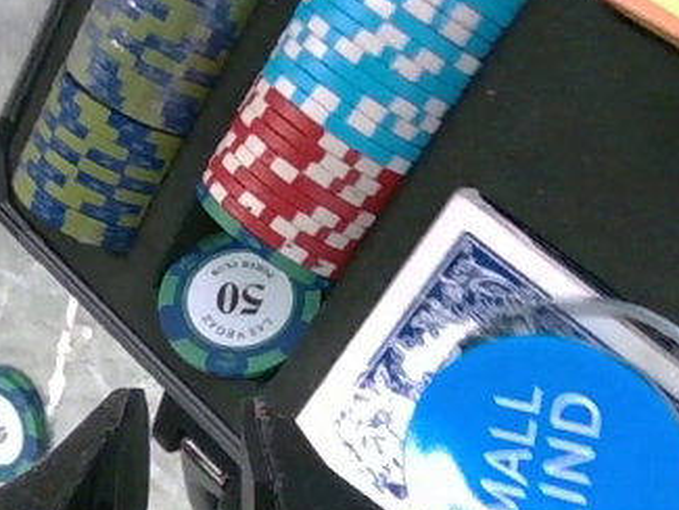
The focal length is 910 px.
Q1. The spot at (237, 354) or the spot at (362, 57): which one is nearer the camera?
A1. the spot at (362, 57)

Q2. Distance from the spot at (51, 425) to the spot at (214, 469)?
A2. 11.2 cm

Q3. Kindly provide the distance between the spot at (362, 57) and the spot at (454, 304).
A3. 5.1 cm

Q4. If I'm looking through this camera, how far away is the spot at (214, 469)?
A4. 22.4 cm

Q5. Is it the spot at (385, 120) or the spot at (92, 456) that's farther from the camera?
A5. the spot at (385, 120)

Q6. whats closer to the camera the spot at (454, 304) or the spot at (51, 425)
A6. the spot at (454, 304)

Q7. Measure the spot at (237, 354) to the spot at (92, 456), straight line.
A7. 10.7 cm

